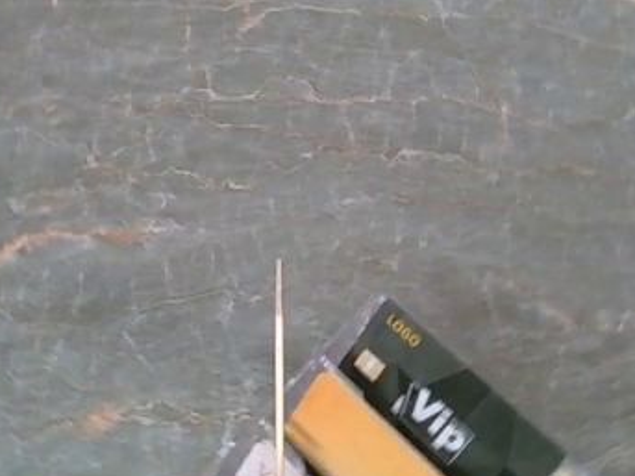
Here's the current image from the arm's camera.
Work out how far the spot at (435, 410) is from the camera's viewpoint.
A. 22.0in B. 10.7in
B
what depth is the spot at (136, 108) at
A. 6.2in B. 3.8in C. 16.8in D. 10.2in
C
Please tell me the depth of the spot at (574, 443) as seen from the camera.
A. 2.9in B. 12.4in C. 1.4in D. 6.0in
B
